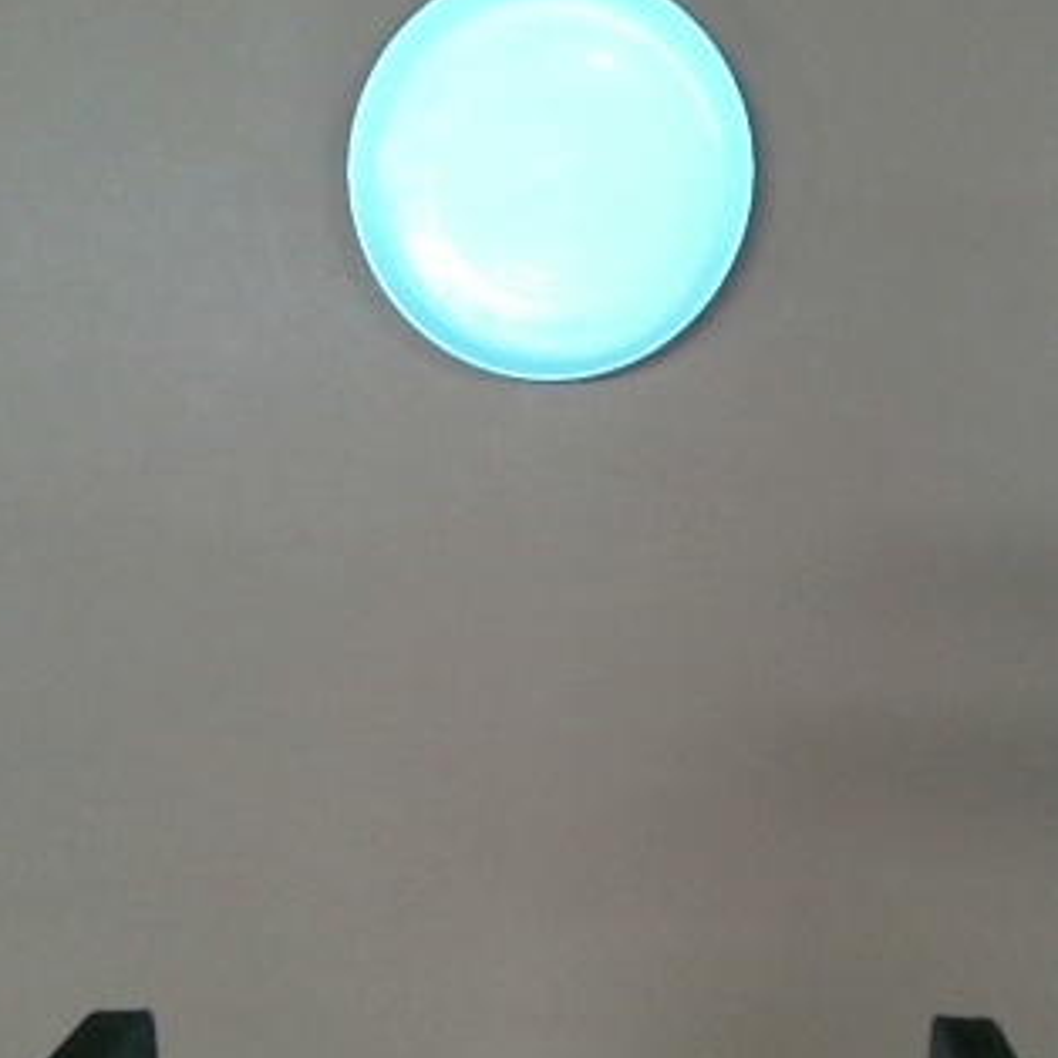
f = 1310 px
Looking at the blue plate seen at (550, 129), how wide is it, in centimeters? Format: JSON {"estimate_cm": 19}
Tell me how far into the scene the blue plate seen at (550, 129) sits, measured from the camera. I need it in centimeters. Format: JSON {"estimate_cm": 60}
